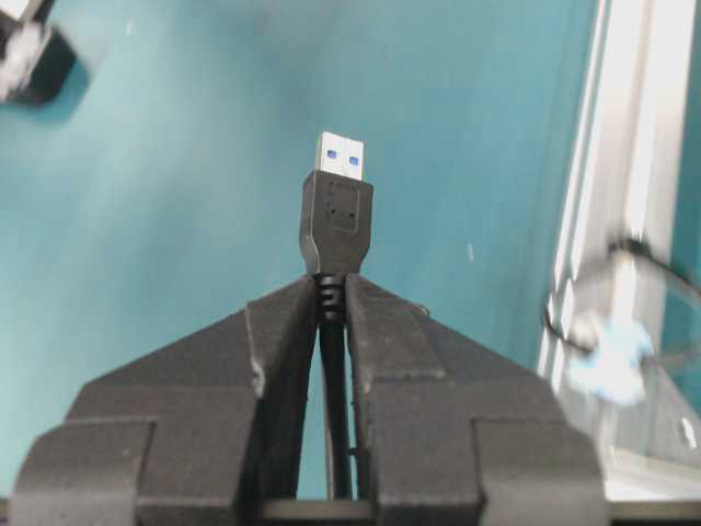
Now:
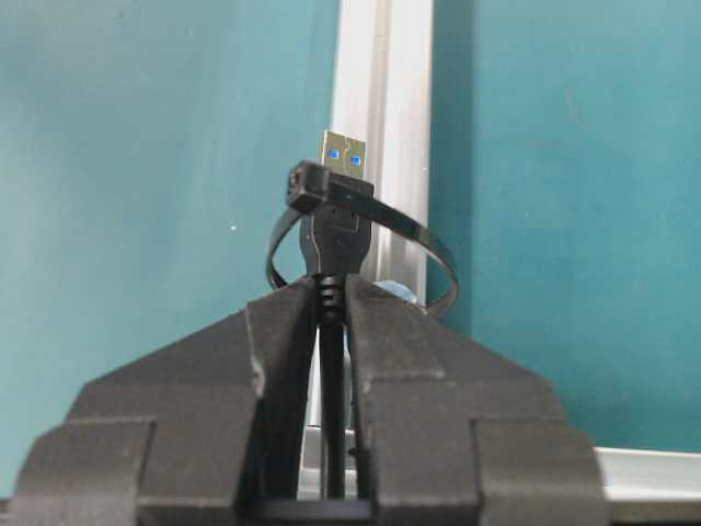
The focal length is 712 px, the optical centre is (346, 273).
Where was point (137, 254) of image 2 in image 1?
[387, 265]
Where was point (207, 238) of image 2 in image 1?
[449, 258]
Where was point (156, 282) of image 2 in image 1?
[402, 291]
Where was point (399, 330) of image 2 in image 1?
on the gripper
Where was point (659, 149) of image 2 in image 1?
out of view
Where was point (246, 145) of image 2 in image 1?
[491, 177]
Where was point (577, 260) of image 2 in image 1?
out of view
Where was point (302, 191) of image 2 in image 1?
moved
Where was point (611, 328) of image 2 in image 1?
out of view
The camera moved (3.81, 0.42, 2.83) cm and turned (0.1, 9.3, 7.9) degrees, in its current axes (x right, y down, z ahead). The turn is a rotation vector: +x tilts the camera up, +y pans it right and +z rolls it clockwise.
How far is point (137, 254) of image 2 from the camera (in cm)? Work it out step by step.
Same point in image 1: (387, 265)
Lens distortion: small
Without the rotation = (387, 265) rotated by (-0.1, -9.3, -7.9) degrees = (270, 269)
Parallax in x = 270 - 137 = 133 px
Pixels from centre = 270 - 346 = -76 px
Depth = (focal length · move right - pixels from centre · move ahead) / parallax = (712 · 3.81 - (-76) · 2.83) / 133 = (2712.72 - (-215.08)) / 133 = 2927.8 / 133 = 22.0 cm
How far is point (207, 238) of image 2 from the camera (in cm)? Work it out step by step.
Same point in image 1: (449, 258)
Lens distortion: small
Without the rotation = (449, 258) rotated by (-0.1, -9.3, -7.9) degrees = (330, 253)
Parallax in x = 330 - 207 = 123 px
Pixels from centre = 330 - 346 = -16 px
Depth = (focal length · move right - pixels from centre · move ahead) / parallax = (712 · 3.81 - (-16) · 2.83) / 123 = (2712.72 - (-45.28)) / 123 = 2758 / 123 = 22.4 cm
